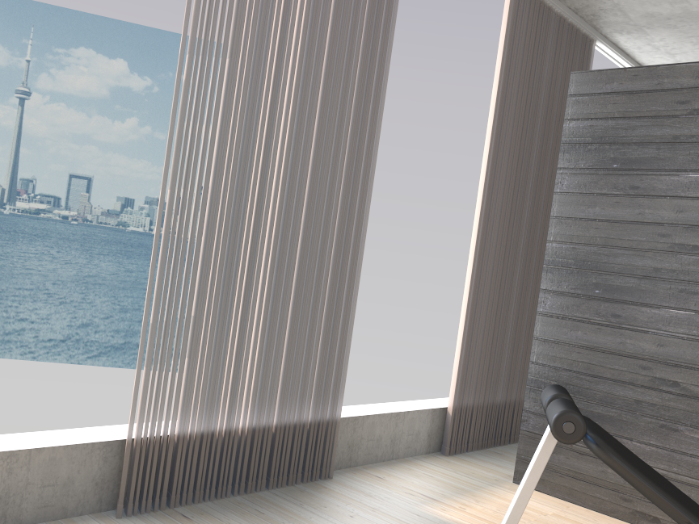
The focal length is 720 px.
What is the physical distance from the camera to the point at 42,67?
29750 millimetres

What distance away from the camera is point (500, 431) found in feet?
14.6

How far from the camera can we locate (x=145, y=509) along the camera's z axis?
2.66 metres

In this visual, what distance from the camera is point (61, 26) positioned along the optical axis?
29891 mm

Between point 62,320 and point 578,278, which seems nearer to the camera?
point 578,278

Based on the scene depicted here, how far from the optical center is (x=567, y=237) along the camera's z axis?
3.60 m

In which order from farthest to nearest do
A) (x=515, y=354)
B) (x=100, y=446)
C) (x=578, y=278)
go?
(x=515, y=354)
(x=578, y=278)
(x=100, y=446)

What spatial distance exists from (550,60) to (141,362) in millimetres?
3185

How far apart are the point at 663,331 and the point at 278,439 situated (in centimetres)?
180

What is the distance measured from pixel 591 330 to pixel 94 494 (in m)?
2.33

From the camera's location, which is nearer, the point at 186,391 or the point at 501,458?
the point at 186,391

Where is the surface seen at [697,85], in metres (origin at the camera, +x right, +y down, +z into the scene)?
(1.59, -0.80, 3.25)

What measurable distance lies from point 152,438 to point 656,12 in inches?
148

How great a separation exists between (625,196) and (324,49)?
1.60 metres

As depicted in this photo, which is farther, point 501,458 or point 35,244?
point 35,244

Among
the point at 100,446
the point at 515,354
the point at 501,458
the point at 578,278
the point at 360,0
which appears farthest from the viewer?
the point at 515,354

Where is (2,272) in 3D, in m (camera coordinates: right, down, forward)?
(-14.20, 0.43, 29.61)

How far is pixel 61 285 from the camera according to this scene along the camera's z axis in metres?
30.3

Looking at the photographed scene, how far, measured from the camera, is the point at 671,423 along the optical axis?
3.18 meters

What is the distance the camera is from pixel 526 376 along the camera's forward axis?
461 centimetres

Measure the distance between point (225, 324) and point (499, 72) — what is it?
224 centimetres

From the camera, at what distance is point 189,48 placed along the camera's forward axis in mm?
2595

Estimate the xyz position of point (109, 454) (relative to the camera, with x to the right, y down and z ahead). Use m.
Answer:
(-0.86, 0.69, 2.58)
